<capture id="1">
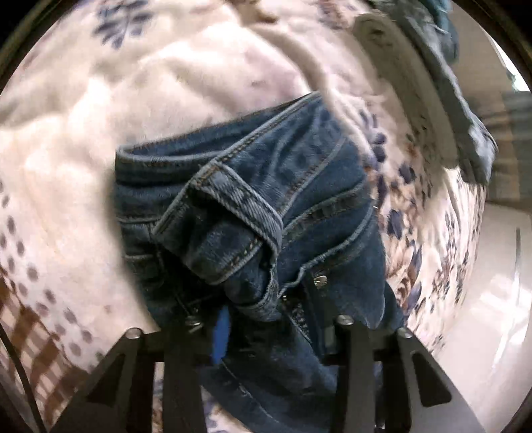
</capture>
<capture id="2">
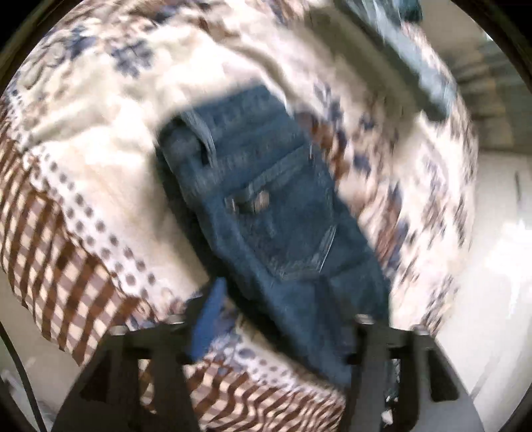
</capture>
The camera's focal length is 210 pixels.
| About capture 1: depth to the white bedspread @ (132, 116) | 10 centimeters |
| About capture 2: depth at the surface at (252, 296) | 19 centimeters |
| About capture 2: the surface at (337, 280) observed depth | 24 centimeters |
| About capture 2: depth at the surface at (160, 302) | 17 centimeters |
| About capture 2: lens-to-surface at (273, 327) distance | 22 centimeters |
